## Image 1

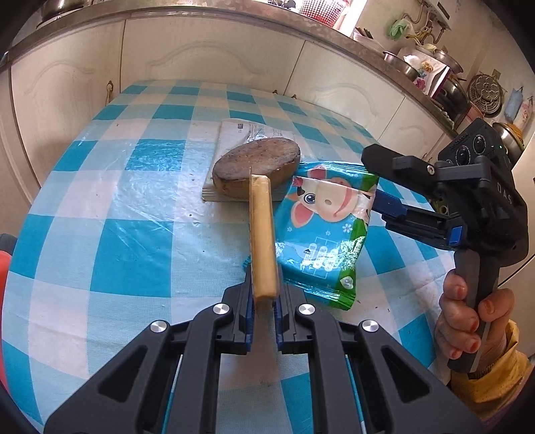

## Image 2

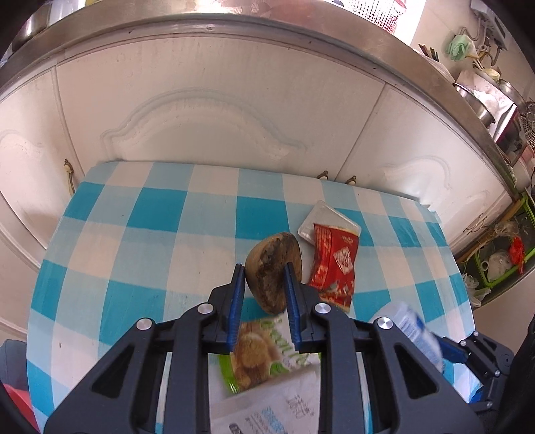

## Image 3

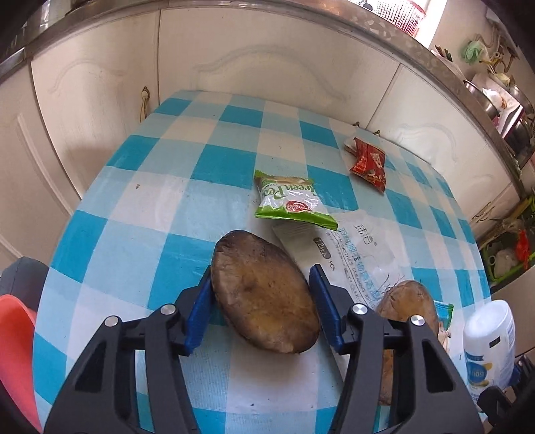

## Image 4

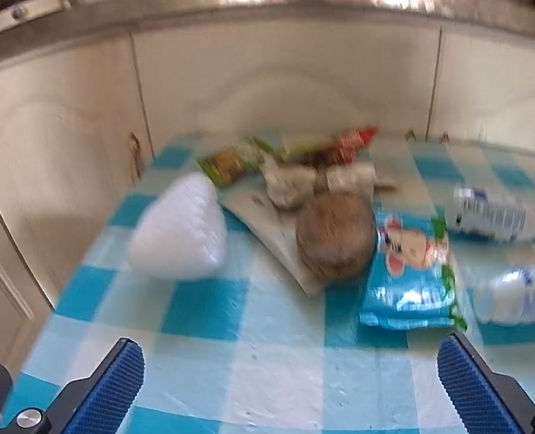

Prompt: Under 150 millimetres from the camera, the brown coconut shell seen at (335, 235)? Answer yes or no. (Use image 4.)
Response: no

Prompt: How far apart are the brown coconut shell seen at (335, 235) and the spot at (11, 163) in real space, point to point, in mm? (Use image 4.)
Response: They're about 622 millimetres apart.

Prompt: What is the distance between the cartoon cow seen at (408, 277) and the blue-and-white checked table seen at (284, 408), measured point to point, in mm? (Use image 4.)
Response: I'd say 127 millimetres.

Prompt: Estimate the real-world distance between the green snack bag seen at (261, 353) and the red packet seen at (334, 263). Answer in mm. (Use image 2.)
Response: Around 98 millimetres, point to point.

